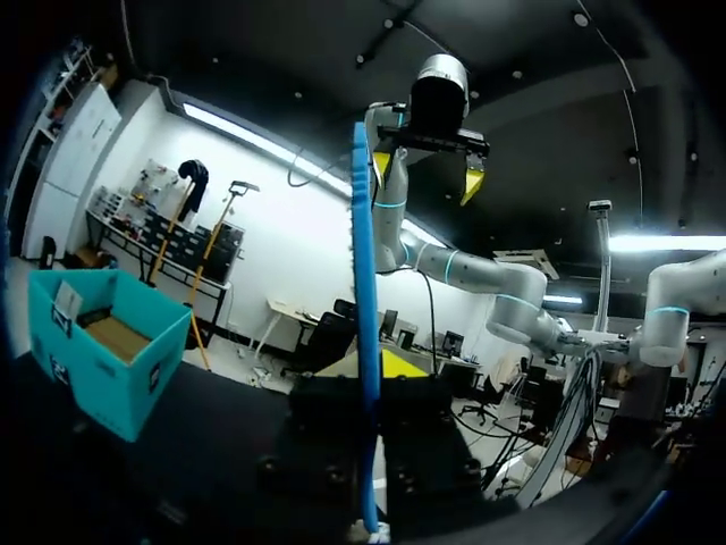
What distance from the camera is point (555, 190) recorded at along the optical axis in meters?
2.49

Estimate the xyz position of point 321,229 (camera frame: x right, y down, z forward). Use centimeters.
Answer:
(-64.6, -51.6, 324.3)

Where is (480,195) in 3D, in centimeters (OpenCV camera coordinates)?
(181.2, -115.3, 345.0)

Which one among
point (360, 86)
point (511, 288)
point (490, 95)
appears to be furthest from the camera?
point (360, 86)

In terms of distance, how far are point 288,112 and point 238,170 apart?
1078 millimetres

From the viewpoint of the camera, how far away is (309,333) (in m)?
2.68

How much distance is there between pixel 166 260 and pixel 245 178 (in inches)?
58.54

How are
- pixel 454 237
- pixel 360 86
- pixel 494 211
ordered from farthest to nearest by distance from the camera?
1. pixel 454 237
2. pixel 494 211
3. pixel 360 86

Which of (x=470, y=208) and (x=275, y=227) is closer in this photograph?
(x=275, y=227)

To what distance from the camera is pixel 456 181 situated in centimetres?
345.1

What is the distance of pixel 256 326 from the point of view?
111.87 inches

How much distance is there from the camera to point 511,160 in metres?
2.46

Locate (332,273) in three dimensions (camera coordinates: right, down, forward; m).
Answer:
(-0.494, 0.082, 3.320)

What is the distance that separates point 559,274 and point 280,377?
5440mm

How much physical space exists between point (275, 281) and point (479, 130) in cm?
301.7

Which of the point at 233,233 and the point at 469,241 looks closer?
the point at 233,233

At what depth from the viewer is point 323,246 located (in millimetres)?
3253

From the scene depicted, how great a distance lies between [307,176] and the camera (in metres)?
3.18

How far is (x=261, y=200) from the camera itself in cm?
284.1

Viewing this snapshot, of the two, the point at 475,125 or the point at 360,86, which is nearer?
the point at 475,125

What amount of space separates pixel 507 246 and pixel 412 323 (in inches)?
100.82

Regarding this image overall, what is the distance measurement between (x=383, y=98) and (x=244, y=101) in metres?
1.97

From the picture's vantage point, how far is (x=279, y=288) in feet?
9.73
